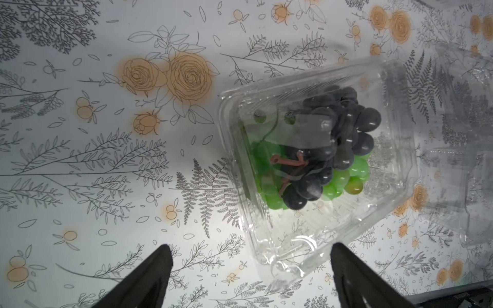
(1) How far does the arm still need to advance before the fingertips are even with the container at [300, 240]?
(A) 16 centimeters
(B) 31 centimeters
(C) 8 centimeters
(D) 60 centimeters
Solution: (C) 8 centimeters
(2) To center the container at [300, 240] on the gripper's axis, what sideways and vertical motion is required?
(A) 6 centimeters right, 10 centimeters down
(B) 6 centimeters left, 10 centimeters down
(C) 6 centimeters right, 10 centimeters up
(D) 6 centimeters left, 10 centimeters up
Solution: (A) 6 centimeters right, 10 centimeters down
